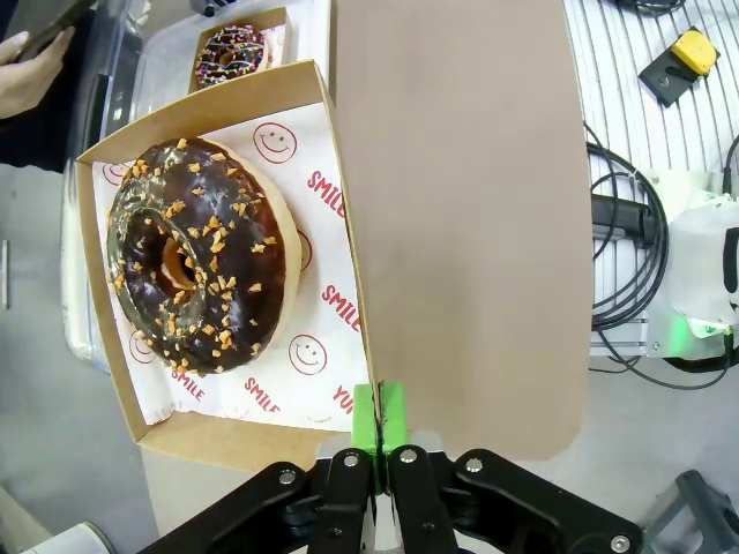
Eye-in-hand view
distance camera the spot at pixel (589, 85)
Estimated at 0.462 m.
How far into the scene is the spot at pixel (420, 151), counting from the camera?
0.393 m or so.
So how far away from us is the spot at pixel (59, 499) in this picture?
It's 2.106 m away.
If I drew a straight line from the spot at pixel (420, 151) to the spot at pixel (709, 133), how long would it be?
Estimated: 0.422 m.
